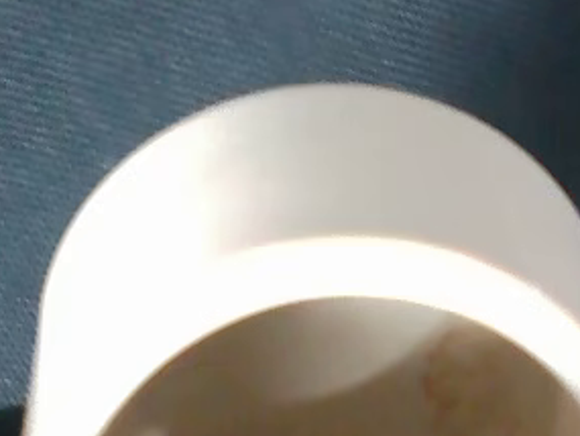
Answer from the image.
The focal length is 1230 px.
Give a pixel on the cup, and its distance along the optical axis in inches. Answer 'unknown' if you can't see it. (330, 365), 4.9 inches
